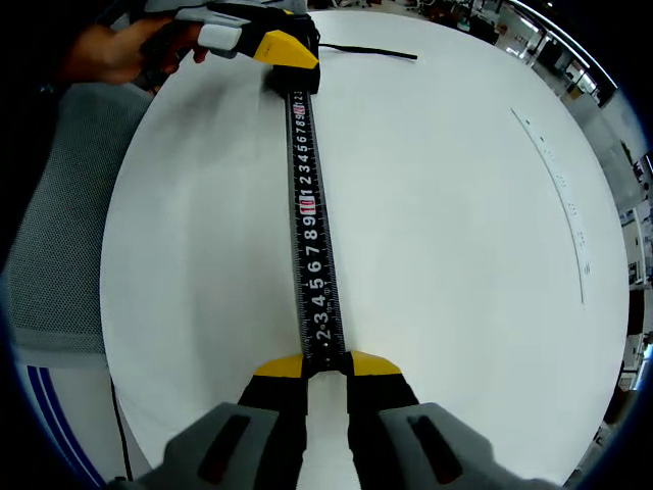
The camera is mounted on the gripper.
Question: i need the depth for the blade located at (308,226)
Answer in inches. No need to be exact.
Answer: Around 5 inches.

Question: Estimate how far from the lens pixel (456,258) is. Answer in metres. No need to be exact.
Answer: About 0.14 metres.

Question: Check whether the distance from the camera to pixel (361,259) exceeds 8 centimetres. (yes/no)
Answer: yes

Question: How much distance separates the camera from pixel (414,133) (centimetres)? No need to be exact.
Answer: Looks like 16 centimetres.

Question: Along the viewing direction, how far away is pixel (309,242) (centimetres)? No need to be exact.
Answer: 13 centimetres.

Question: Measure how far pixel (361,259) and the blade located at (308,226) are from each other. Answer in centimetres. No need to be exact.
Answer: It's about 4 centimetres.

